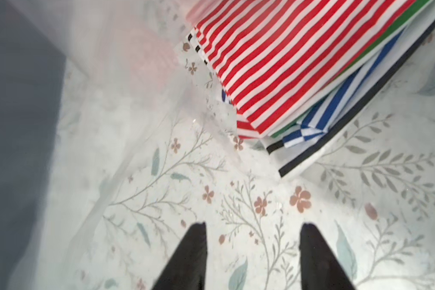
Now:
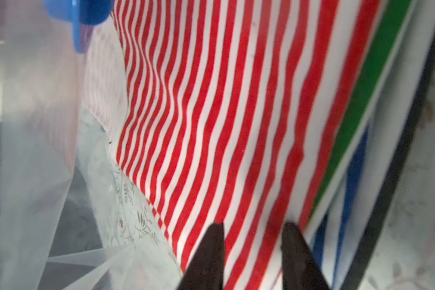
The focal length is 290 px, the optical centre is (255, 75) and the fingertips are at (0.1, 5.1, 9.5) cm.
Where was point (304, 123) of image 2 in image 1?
[384, 8]
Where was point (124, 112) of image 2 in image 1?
out of view
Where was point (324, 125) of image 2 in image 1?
[393, 13]
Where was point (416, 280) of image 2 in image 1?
[385, 120]
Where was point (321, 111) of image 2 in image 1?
[396, 5]
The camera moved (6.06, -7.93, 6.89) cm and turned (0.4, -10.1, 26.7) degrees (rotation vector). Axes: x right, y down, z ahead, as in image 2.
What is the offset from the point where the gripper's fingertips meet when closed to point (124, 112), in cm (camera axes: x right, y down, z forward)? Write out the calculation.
Same point in image 1: out of view, so can't triangulate
Depth by eye ≈ 19.0 cm
Right of the camera ≈ -8.6 cm
Down from the camera ≈ 2.2 cm
Offset = (right, down, depth) - fingertips = (-8.6, 2.2, 19.0) - (0.1, 5.1, 9.5) = (-8.7, -2.9, 9.5) cm
Between the fingers? no
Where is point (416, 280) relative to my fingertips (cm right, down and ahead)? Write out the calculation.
Same point in image 1: (385, 120)
Lens distortion: small
Without the rotation = (385, 120) rotated by (-0.4, 10.1, -26.7) degrees = (459, 44)
Shift in y = 44 - 280 = -236 px
Pixels from centre = 44 - 75 = -31 px
Depth = (focal length * move down - pixels from centre * move ahead) / shift = (290 * (-7.93) - (-31) * 6.89) / (-236) = (-2299.7 - (-213.59)) / (-236) = -2086.11 / (-236) = 8.8 cm
Right of the camera ≈ 4.9 cm
Down from the camera ≈ 5.8 cm
Offset = (right, down, depth) - fingertips = (4.9, 5.8, 8.8) - (0.1, 5.1, 9.5) = (4.8, 0.7, -0.7) cm
Between the fingers? maybe
